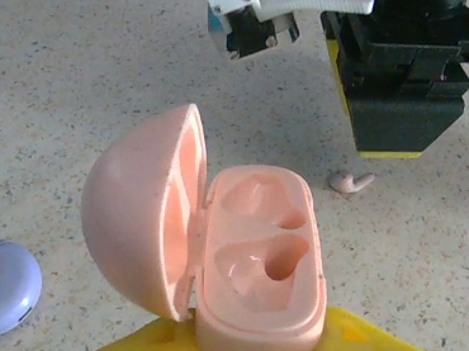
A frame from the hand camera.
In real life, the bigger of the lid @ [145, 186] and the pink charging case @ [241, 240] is the pink charging case.
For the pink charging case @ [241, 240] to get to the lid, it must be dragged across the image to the left.
